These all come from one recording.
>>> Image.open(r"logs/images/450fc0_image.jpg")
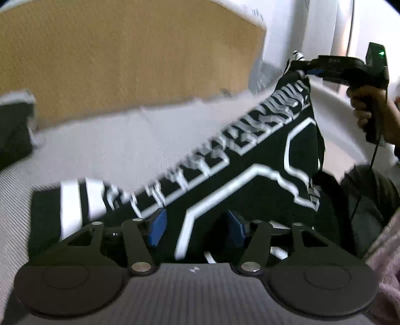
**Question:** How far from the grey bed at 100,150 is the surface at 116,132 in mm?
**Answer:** 66 millimetres.

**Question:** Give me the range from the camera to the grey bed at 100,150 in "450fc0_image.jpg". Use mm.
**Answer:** 316 millimetres.

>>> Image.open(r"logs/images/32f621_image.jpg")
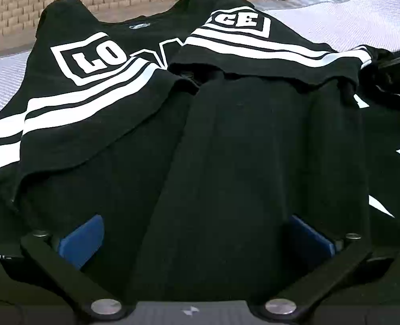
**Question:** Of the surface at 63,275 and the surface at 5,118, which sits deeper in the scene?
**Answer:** The surface at 5,118.

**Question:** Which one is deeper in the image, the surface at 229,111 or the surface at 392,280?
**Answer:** The surface at 229,111.

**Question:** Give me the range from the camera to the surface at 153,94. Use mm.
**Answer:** 206 millimetres.

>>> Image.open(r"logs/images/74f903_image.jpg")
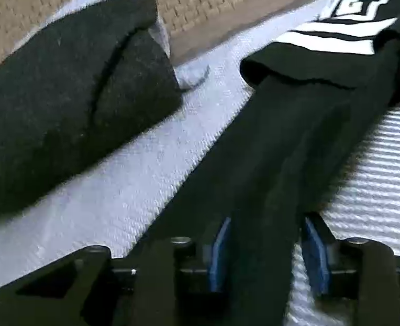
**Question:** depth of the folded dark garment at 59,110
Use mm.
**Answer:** 290 millimetres.

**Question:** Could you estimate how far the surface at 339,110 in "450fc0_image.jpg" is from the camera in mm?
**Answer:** 542 millimetres.

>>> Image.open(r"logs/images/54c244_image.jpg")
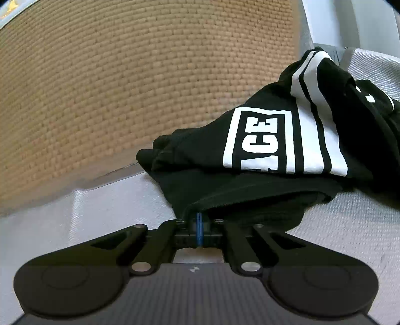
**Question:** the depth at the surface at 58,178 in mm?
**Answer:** 273 millimetres.

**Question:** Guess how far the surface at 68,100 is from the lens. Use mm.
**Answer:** 250 millimetres.

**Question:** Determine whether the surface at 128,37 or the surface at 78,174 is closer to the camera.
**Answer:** The surface at 128,37.

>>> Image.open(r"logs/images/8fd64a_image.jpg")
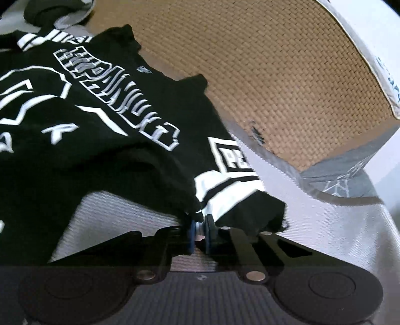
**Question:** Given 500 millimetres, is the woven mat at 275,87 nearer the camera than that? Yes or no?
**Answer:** Yes.

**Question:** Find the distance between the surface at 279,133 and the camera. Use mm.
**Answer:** 354 millimetres.

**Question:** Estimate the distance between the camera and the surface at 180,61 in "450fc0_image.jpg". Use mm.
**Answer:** 489 millimetres.

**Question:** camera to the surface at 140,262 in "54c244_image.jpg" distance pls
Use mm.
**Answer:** 65 millimetres.

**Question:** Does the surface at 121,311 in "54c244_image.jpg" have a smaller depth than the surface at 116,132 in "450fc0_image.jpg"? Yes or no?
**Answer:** Yes.

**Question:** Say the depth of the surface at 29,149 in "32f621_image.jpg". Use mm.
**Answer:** 160 millimetres.

